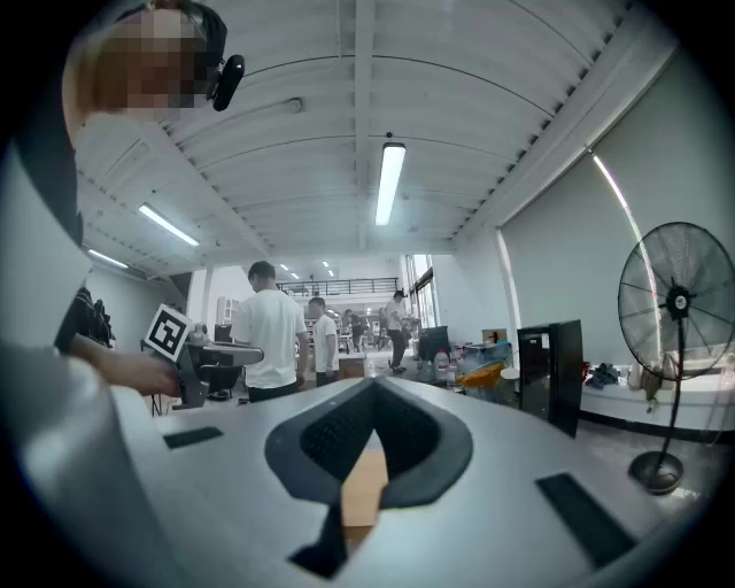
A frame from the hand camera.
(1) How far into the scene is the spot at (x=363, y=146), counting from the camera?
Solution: 1.30m
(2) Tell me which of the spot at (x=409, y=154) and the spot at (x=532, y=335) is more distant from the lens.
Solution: the spot at (x=409, y=154)
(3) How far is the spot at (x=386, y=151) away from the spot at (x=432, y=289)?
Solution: 5.08m
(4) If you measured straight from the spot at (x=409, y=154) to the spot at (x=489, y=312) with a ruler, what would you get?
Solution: 2.64m
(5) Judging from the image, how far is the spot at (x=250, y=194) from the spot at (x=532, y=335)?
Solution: 3.43m
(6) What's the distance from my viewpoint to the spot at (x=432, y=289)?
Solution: 5.79m
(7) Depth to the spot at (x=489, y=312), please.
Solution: 2.59m
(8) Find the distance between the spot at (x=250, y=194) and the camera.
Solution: 1.83m
